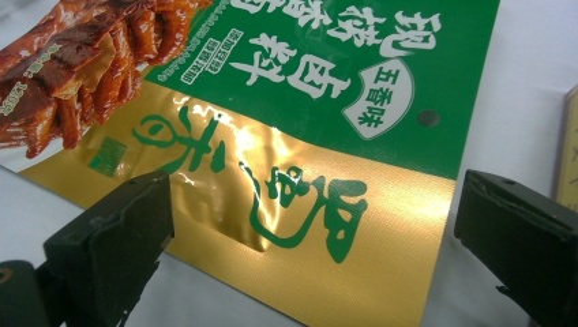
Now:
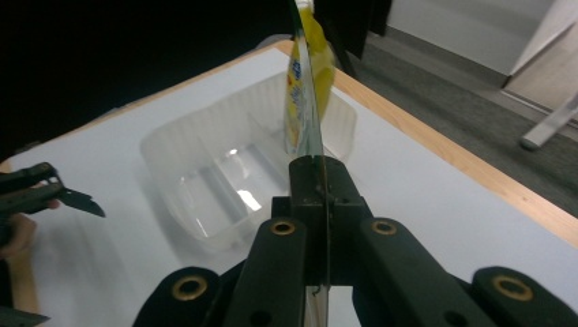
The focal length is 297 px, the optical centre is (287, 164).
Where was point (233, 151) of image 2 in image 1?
out of view
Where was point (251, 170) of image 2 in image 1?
out of view
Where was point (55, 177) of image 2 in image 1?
out of view
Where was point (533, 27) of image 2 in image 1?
out of view
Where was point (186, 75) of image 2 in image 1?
out of view
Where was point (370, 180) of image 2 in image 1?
out of view
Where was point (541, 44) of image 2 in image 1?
out of view
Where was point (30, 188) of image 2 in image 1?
out of view
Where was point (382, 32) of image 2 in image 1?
out of view
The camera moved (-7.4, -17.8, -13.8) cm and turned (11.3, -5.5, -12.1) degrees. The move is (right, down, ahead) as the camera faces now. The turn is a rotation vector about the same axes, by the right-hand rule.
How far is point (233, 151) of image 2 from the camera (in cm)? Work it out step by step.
In image 1: out of view, so can't triangulate
Estimated depth ≈ 43.6 cm
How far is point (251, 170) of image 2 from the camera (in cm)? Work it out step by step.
In image 1: out of view, so can't triangulate
Estimated depth ≈ 41.9 cm
